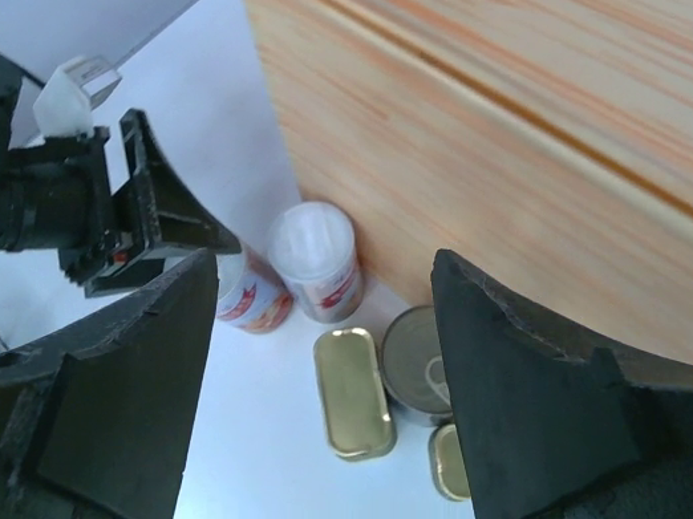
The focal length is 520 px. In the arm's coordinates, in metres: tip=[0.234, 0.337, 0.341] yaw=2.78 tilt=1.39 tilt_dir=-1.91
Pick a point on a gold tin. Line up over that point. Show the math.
Gold tin: pixel (359, 424)
Spot straight below the gripper: (375, 397)
Offset right in the picture ≈ -0.013 m
Offset up in the picture ≈ -0.019 m
Picture right, in the arm's axes = (cos(yaw), sin(yaw)) = (cos(2.78), sin(2.78)) = (-0.935, 0.354)
Picture up, in the arm's axes = (-sin(yaw), cos(yaw)) = (-0.354, -0.935)
Move = offset right · picture right + offset up · picture up = -0.013 · (-0.935, 0.354) + (-0.019) · (-0.354, -0.935) = (0.019, 0.013) m
New position = tip + move = (0.234, 0.337) + (0.019, 0.013) = (0.253, 0.350) m
Length of the move = √(0.019² + 0.013²) = 0.023 m
Lined up to begin with (within 0.02 m)? 0.023 ≥ 0.02, so no
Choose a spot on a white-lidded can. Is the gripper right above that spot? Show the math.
White-lidded can: pixel (312, 254)
Spot straight below the gripper: (375, 397)
Offset right in the picture ≈ -0.038 m
Offset up in the picture ≈ 0.092 m
Picture right, in the arm's axes = (cos(yaw), sin(yaw)) = (cos(2.78), sin(2.78)) = (-0.935, 0.354)
Picture up, in the arm's axes = (-sin(yaw), cos(yaw)) = (-0.354, -0.935)
Move = offset right · picture right + offset up · picture up = -0.038 · (-0.935, 0.354) + 0.092 · (-0.354, -0.935) = (0.003, -0.099) m
New position = tip + move = (0.234, 0.337) + (0.003, -0.099) = (0.237, 0.238) m
Length of the move = √(0.003² + (-0.099)²) = 0.099 m
Lined up (within 0.02 m)? 0.099 ≥ 0.02, so no
